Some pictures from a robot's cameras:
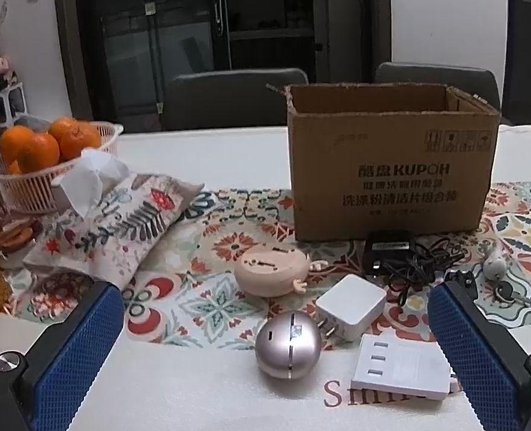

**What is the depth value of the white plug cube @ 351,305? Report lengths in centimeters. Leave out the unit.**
30.3

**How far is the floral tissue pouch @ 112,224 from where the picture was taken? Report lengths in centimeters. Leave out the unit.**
37.0

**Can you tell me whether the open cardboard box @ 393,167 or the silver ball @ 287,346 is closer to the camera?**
silver ball

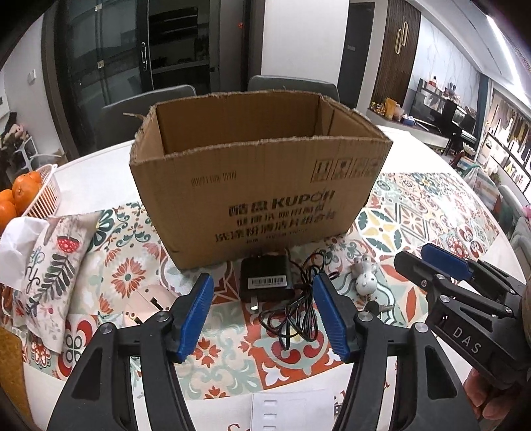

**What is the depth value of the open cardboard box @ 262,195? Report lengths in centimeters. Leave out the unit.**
16.5

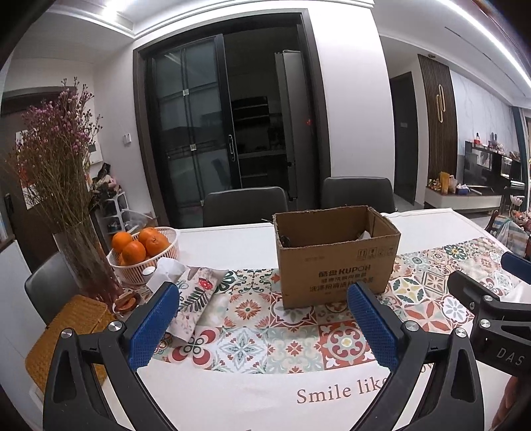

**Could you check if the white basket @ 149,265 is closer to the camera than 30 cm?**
No.

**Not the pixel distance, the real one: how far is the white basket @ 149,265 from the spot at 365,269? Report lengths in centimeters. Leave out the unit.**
51.9

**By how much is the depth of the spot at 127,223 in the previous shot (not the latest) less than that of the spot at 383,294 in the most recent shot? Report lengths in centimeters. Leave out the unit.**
10.7

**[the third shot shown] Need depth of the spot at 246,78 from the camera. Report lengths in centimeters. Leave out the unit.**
156.8

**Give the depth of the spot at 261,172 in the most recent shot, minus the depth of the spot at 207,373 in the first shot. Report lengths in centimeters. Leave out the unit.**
187.6

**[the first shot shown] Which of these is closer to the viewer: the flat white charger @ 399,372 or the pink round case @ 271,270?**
flat white charger

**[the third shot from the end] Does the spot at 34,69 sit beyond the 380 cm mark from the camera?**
No.

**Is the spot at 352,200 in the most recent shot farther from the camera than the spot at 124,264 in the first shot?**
Yes.

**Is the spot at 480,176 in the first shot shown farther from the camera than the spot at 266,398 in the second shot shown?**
Yes.

